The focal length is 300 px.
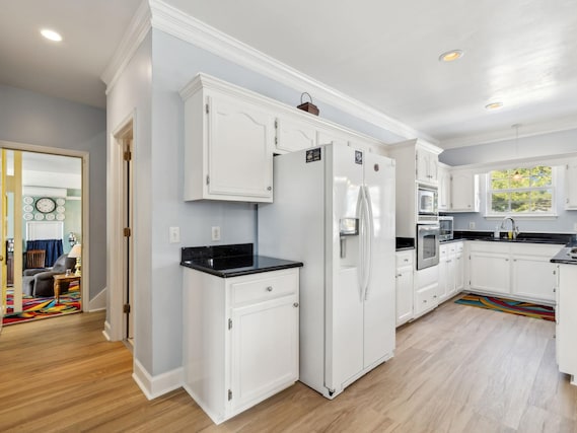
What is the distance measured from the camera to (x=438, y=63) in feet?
9.71

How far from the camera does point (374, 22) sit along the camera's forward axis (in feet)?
7.66

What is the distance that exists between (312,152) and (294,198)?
0.37m

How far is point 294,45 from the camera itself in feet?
8.52

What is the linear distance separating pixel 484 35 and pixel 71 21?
10.7 ft

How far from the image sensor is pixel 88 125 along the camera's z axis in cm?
376

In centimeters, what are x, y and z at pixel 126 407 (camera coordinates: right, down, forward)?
(-107, 125, 193)

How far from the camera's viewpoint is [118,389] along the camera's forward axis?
2122 millimetres

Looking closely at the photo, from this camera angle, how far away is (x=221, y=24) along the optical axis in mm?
2303

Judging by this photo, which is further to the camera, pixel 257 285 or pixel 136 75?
pixel 136 75

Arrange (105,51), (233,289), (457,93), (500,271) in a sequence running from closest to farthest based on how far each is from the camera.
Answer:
(233,289), (105,51), (457,93), (500,271)

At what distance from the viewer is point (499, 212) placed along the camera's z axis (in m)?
5.29

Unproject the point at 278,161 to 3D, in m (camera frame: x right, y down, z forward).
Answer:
(-0.09, -0.45, 2.44)

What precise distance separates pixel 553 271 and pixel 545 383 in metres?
2.63

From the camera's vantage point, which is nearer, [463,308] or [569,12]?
[569,12]

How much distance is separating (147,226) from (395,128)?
3996 millimetres

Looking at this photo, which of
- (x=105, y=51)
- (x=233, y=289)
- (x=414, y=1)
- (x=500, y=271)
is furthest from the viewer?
(x=500, y=271)

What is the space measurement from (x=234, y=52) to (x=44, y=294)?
486cm

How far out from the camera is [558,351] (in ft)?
7.91

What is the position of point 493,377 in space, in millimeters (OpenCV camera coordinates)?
(1578, 1245, 2388)

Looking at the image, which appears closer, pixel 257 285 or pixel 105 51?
pixel 257 285

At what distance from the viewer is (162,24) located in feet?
6.96

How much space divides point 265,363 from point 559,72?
4.00 metres
